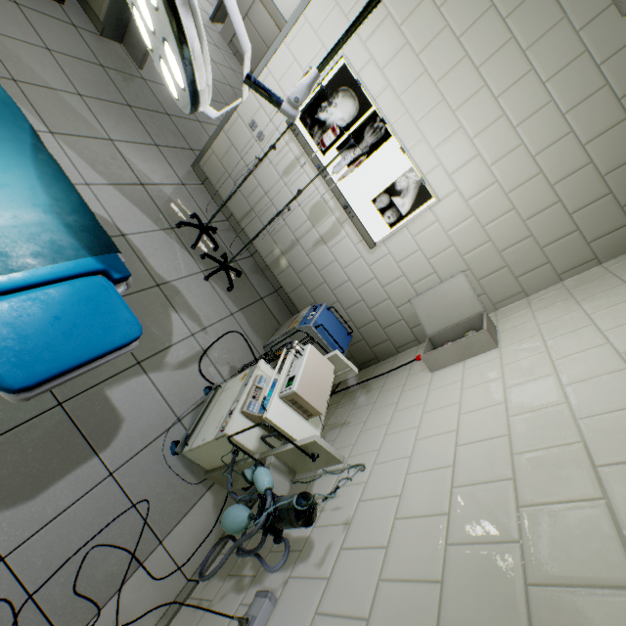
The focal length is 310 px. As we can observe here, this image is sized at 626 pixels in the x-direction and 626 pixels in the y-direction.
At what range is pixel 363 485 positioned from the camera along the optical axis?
5.52 feet

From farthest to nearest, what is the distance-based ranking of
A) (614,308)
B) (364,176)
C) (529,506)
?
1. (364,176)
2. (614,308)
3. (529,506)

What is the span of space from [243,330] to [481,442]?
2218 mm

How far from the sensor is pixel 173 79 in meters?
1.13

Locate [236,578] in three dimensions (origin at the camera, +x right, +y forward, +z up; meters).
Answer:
(-0.40, 1.64, -1.39)

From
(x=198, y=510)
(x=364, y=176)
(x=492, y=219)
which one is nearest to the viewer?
(x=198, y=510)

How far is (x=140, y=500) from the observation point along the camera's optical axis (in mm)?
1864

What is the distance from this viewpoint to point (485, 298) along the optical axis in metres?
2.73

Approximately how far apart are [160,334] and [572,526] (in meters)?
2.51

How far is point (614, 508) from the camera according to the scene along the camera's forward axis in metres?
0.90

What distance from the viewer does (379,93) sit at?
2.56m

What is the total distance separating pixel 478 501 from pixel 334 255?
8.08ft

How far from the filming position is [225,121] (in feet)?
10.6

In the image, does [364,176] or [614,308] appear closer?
[614,308]

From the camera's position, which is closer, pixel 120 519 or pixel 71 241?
pixel 71 241

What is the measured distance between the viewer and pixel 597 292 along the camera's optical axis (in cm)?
198

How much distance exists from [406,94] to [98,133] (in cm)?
276

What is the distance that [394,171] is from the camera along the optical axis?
8.59 ft

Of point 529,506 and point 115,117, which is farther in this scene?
point 115,117

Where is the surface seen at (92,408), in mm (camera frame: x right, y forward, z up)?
(-1342, 1904, -580)

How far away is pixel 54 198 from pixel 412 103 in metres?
2.51

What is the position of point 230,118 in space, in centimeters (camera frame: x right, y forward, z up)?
(-85, 322, 200)

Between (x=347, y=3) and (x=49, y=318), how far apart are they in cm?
303
